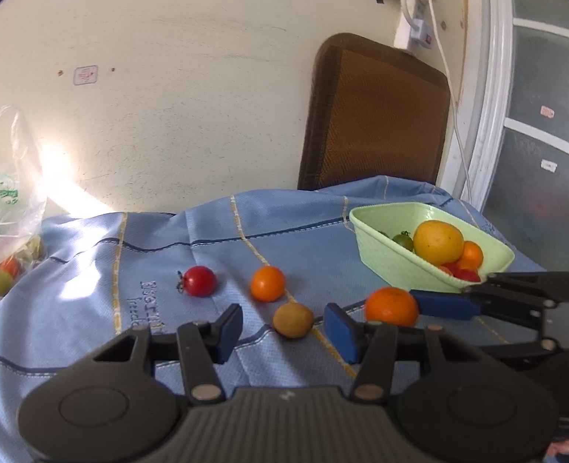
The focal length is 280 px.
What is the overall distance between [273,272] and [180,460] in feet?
0.631

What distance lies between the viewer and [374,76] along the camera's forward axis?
1.247 feet

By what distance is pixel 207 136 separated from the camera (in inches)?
13.93

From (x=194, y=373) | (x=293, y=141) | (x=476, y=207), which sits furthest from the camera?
(x=476, y=207)

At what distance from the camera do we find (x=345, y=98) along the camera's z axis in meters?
0.384

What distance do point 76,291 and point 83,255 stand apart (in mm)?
56

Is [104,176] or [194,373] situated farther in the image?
[104,176]

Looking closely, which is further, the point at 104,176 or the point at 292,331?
the point at 104,176

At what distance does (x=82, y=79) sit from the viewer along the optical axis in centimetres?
23.7

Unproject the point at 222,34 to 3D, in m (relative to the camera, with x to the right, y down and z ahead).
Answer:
(-0.083, -0.262, 0.290)

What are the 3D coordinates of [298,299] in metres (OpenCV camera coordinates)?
(0.013, 0.059, 0.234)

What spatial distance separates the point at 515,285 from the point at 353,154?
36.0 centimetres

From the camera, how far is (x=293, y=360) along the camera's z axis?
0.550 feet

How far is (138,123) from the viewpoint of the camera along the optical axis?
303 millimetres

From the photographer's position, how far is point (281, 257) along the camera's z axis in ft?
0.977

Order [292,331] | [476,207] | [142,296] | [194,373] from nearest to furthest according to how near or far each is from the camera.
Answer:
[194,373]
[292,331]
[142,296]
[476,207]

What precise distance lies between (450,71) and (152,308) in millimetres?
716

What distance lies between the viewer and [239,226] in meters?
0.348

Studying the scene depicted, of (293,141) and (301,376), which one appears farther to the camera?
(293,141)

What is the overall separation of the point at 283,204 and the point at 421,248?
0.185 m

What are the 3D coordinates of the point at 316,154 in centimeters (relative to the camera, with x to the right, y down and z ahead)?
(5.0, -11.9, 41.6)

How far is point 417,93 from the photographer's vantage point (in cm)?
43.5

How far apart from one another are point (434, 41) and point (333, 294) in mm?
572
